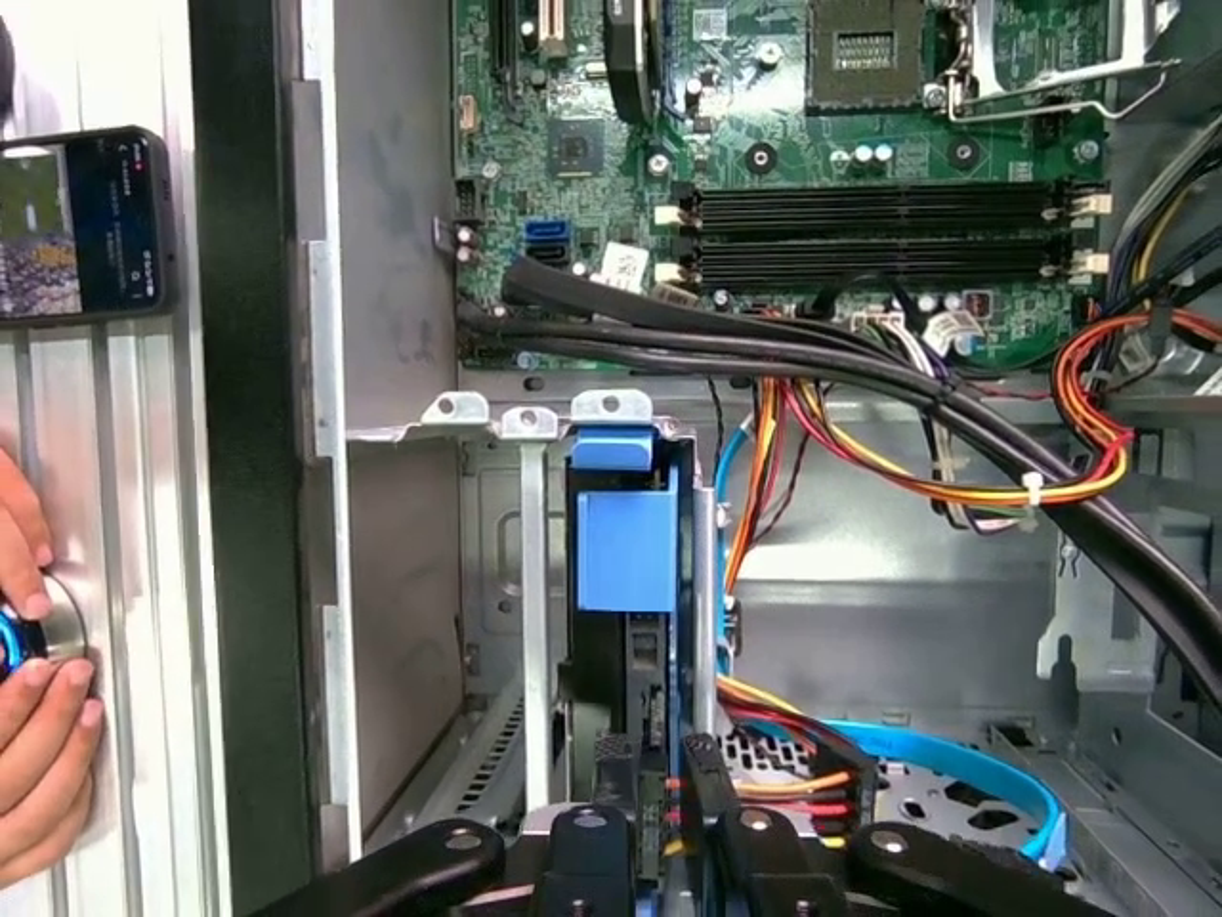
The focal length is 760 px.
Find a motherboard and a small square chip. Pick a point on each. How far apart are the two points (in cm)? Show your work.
Motherboard: pixel (707, 153), depth ≈ 29.0 cm
Small square chip: pixel (575, 142), depth ≈ 29.4 cm
Difference across the image ≈ 5.1 cm
Depth difference = 29.4 - 29.0 = 0.4 cm
Straight-line distance = sqrt(difference across the image^2 + depth difference^2) = sqrt(5.1^2 + 0.4^2) = 5.1 cm
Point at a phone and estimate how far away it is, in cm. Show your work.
Location: (86, 209)
Opposite edges: (75, 135), (90, 319)
Apparent size = sqrt((90 - 75)^2 + (319 - 135)^2) = 185 px
Physical size ≈ 7.9 cm
Distance = focal length * physical size / apparent size = 760 * 7.9 / 185 = 32.5 cm
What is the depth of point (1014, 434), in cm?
22.0
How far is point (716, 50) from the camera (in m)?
0.287
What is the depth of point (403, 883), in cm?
9.4
